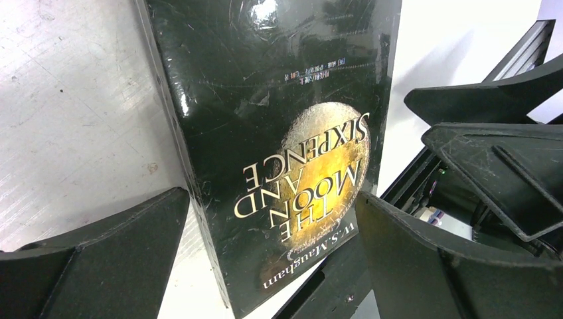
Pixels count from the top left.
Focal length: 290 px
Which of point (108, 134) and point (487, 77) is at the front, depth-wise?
Point (108, 134)
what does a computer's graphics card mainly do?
renders images for the display
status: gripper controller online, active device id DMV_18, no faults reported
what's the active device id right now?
the active device id is DMV_18.
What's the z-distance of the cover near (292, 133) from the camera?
155 millimeters
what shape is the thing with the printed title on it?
it's a flat rectangle.
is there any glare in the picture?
yes, some shiny reflections
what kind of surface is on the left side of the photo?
a pale, scuffed flat surface
